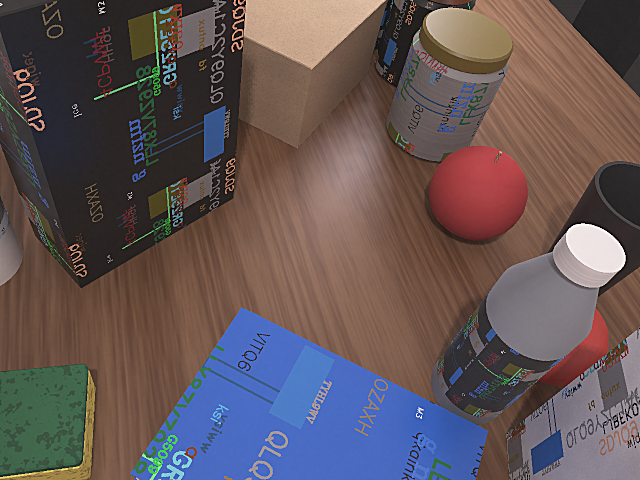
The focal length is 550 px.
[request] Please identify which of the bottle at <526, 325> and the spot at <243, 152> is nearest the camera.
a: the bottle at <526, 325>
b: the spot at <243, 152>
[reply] a: the bottle at <526, 325>
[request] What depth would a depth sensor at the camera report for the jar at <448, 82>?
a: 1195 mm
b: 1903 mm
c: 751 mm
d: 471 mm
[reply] d: 471 mm
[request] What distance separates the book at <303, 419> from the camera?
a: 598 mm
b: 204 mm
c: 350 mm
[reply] c: 350 mm
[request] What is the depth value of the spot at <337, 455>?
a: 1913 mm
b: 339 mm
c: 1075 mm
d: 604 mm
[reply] b: 339 mm
